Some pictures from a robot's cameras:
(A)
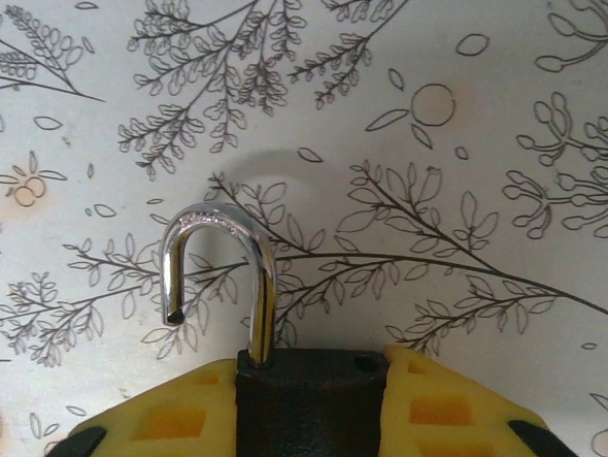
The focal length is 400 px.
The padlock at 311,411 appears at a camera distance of 78mm.
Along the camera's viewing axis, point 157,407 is 70mm out.
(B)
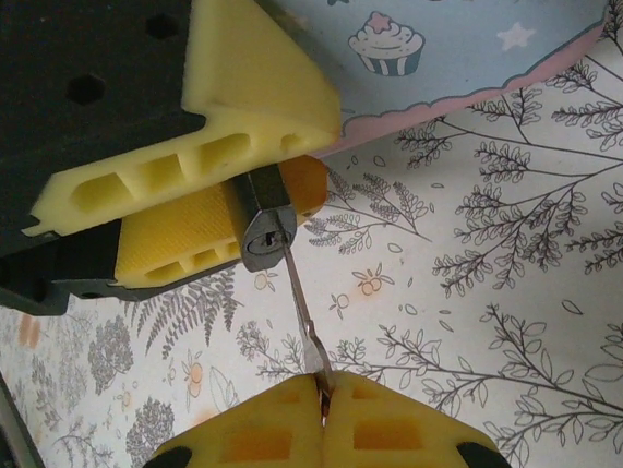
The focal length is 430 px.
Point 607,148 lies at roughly 117mm from the camera.
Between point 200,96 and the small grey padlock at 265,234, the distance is 36mm.
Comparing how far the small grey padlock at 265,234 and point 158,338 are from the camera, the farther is point 158,338.
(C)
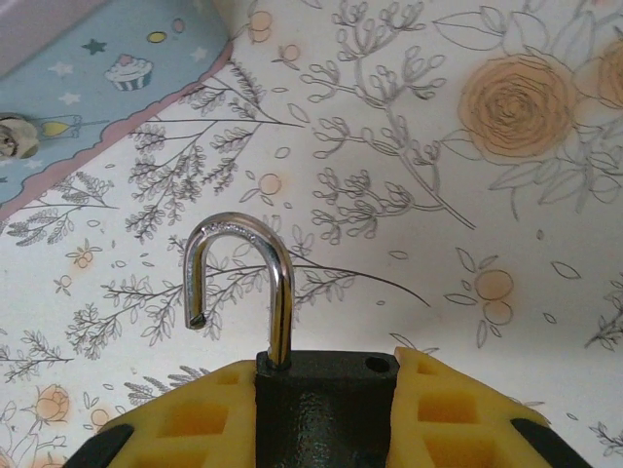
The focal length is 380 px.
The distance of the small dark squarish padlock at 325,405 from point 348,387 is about 6mm.
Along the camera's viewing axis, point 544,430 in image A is 61mm out.
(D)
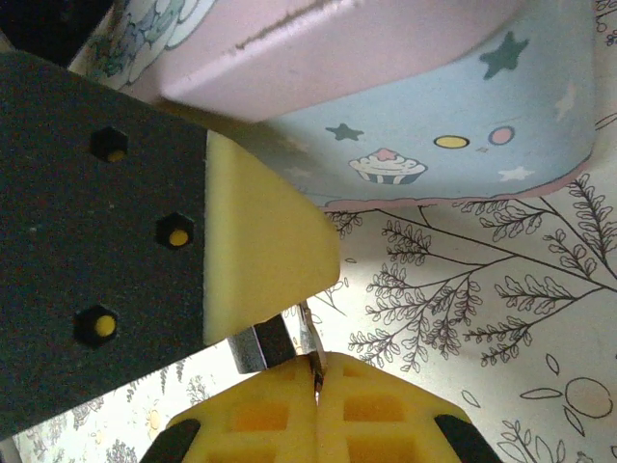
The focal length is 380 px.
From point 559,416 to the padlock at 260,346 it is 75mm.
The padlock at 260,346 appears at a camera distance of 79mm.
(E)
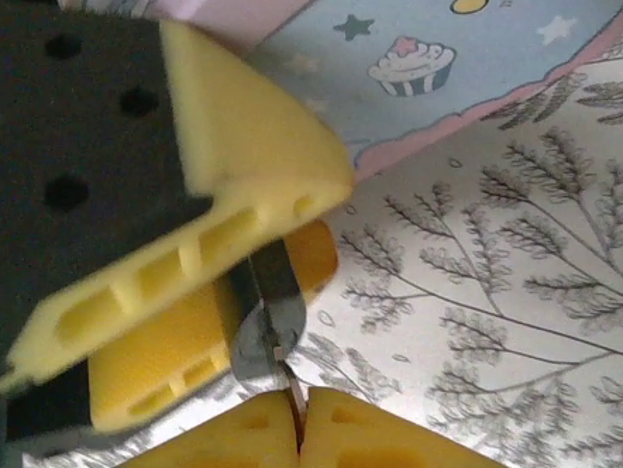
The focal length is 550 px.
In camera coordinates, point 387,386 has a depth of 166mm.
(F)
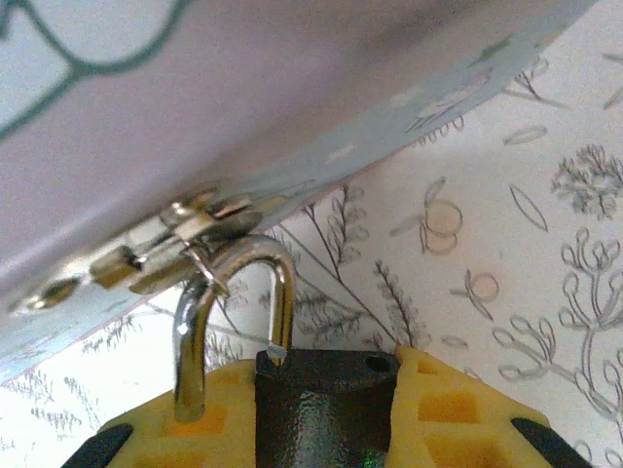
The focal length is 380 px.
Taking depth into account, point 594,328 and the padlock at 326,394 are 71mm apart.
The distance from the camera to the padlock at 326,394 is 76mm.
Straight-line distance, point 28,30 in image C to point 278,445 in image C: 123mm.
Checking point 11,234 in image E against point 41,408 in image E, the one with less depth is point 11,234 in image E.
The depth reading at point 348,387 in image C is 76mm.
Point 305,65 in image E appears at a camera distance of 100mm.
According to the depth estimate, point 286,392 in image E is 89mm from the camera.
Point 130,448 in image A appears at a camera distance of 58mm.
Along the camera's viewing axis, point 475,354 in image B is 131mm out.
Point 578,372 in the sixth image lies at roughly 95mm from the camera.
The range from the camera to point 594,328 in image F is 95mm.
